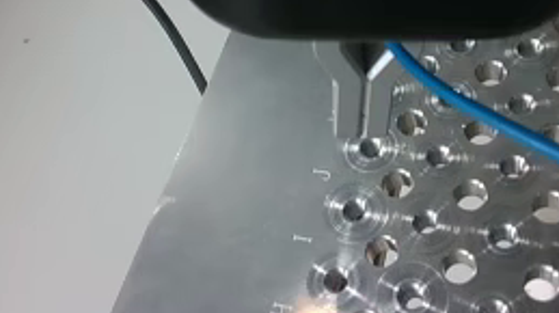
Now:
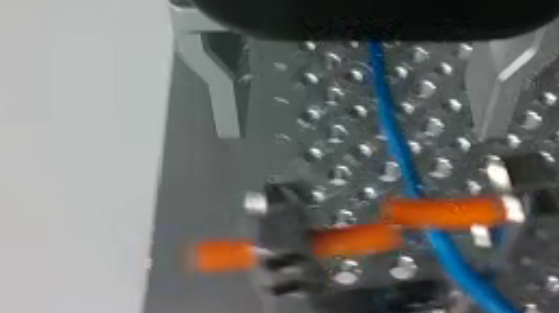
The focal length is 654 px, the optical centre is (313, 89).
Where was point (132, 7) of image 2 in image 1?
out of view
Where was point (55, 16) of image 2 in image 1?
out of view
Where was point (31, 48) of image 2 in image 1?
out of view
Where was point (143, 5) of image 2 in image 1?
out of view
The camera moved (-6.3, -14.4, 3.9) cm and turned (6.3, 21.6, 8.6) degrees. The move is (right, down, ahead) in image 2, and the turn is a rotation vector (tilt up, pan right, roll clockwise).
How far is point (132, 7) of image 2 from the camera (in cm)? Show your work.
Match in image 1: out of view, so can't triangulate
Estimated depth ≈ 34.6 cm
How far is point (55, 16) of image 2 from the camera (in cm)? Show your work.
Match in image 1: out of view, so can't triangulate
Estimated depth ≈ 34.3 cm
